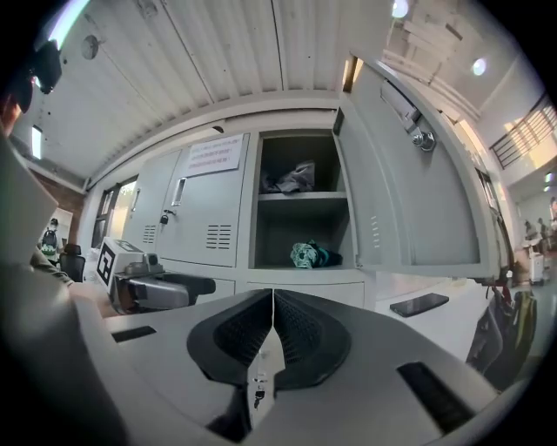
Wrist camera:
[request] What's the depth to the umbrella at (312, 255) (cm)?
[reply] Depth: 36.4 cm.
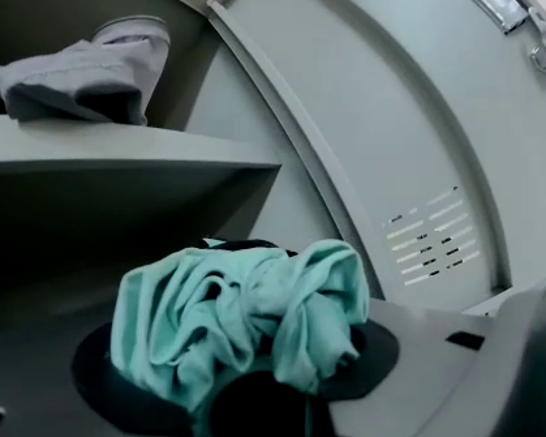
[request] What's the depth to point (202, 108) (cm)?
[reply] Depth: 22.9 cm.
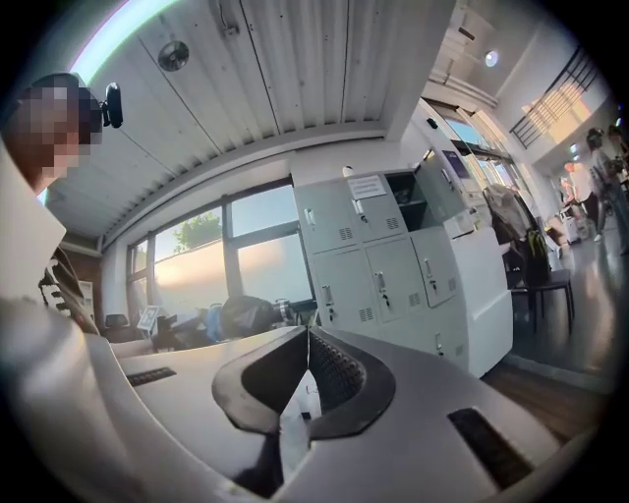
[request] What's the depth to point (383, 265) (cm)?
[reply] Depth: 77.2 cm.
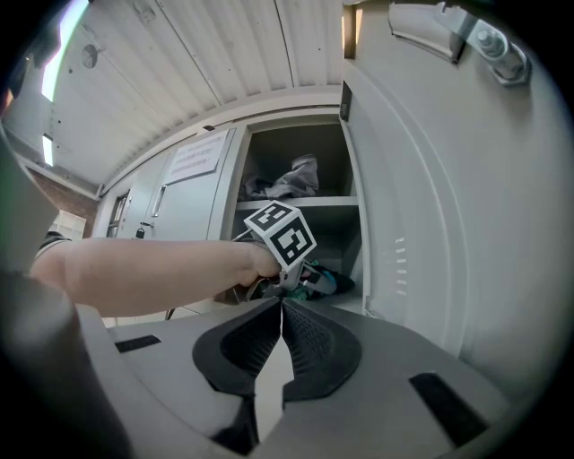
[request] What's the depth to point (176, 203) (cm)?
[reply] Depth: 28.6 cm.
